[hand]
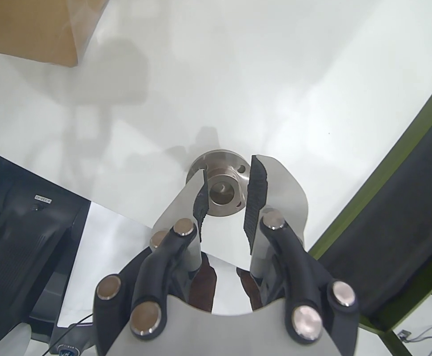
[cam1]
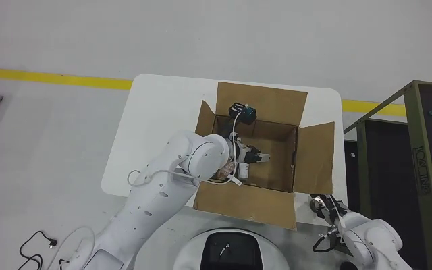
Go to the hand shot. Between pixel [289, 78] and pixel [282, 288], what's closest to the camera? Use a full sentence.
From the camera's viewpoint, the closer of pixel [289, 78] and pixel [282, 288] is pixel [282, 288].

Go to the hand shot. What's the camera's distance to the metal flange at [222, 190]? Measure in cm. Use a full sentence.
The depth of the metal flange at [222, 190] is 16.9 centimetres.

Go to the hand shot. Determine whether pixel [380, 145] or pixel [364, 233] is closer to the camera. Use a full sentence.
Looking at pixel [380, 145] and pixel [364, 233], the camera sits closer to pixel [380, 145].

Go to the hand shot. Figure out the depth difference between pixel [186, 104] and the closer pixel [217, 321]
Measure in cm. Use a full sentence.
The additional distance from the camera to pixel [186, 104], beyond pixel [217, 321], is 9.8 centimetres.

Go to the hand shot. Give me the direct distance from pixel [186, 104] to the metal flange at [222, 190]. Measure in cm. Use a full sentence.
Taking depth into account, pixel [186, 104] and the metal flange at [222, 190] are 7.0 centimetres apart.

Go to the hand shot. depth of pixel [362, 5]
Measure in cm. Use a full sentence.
The depth of pixel [362, 5] is 13.3 centimetres.

